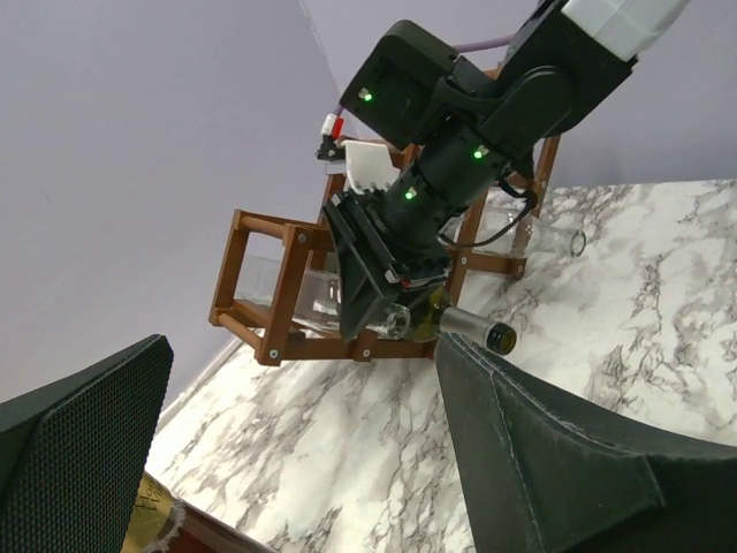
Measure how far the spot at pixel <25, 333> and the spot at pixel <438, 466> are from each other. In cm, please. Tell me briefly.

Close to 49.4 cm.

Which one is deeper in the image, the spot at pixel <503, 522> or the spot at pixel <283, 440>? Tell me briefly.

Looks like the spot at pixel <283, 440>.

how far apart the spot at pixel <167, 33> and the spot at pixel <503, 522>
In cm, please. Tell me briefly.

Just about 74.6 cm.

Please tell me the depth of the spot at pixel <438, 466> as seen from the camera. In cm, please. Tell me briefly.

Approximately 46.0 cm.

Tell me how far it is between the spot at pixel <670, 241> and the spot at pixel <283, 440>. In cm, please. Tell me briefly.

About 48.9 cm.

